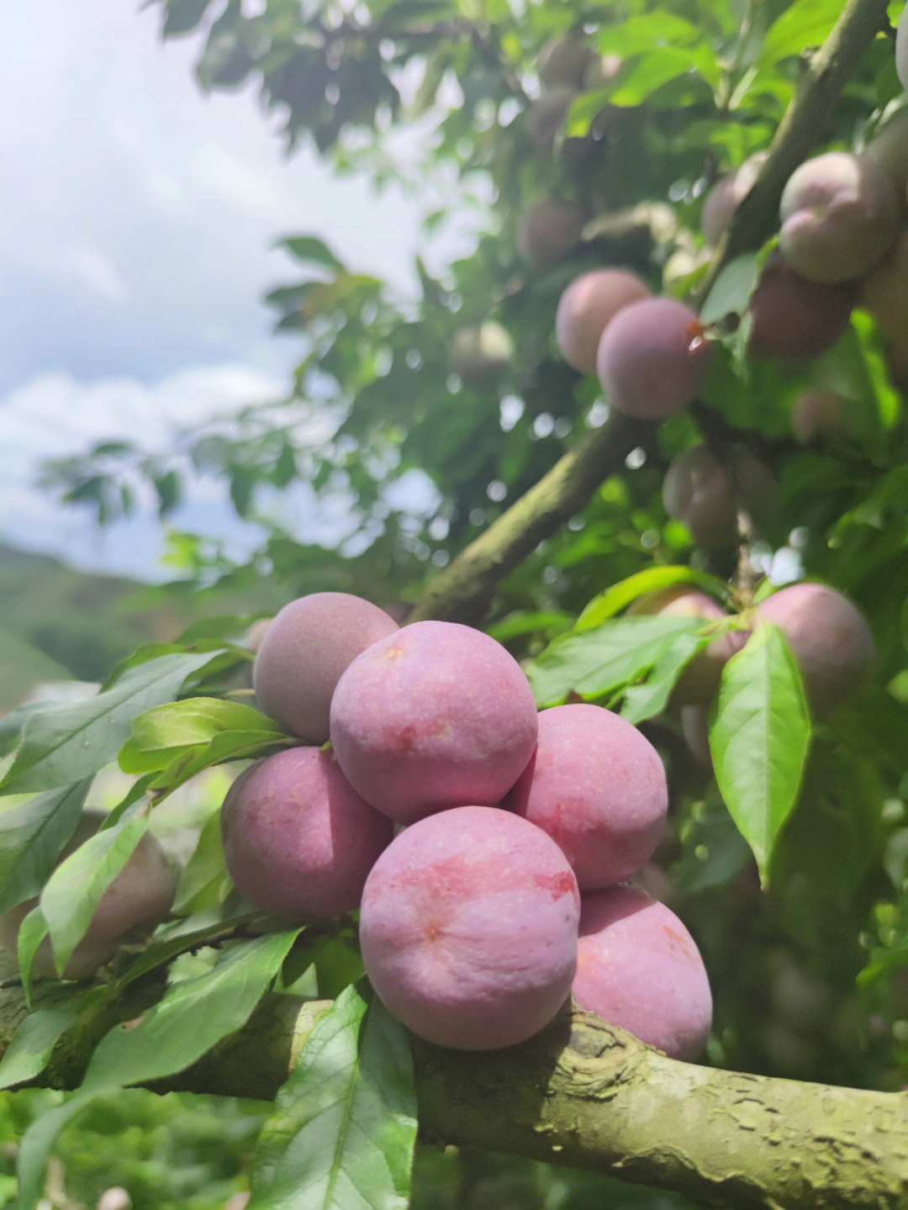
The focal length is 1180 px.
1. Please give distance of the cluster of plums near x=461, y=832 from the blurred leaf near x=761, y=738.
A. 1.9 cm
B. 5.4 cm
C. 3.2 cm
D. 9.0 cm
D
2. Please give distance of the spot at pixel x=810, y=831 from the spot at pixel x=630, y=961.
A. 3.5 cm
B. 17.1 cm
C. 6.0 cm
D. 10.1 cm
B
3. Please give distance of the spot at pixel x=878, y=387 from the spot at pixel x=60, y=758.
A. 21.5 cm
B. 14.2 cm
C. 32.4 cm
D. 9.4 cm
C
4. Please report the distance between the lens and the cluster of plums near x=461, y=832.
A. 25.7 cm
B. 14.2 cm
A
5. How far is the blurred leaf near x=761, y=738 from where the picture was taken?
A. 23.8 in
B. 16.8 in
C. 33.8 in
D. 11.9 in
D
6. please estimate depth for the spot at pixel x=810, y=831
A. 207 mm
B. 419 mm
B
